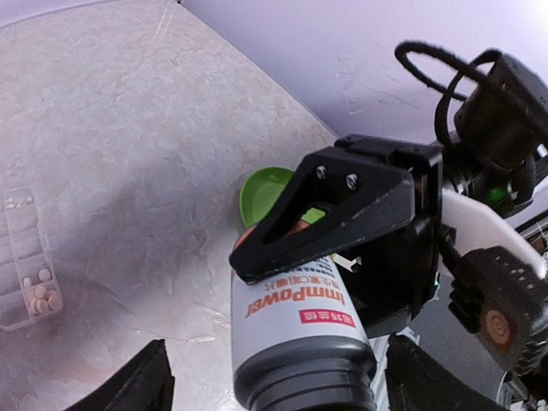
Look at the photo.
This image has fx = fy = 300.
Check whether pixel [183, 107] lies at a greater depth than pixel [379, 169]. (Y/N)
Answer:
Y
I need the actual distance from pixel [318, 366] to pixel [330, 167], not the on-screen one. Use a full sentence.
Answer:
Pixel [318, 366] and pixel [330, 167] sit about 8.8 centimetres from each other.
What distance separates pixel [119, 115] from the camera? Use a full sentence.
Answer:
Pixel [119, 115] appears at a camera distance of 33.9 centimetres.
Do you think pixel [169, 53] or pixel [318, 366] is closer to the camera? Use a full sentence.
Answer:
Of pixel [169, 53] and pixel [318, 366], the one in front from the camera's view is pixel [318, 366].
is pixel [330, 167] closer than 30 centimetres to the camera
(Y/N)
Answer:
Y
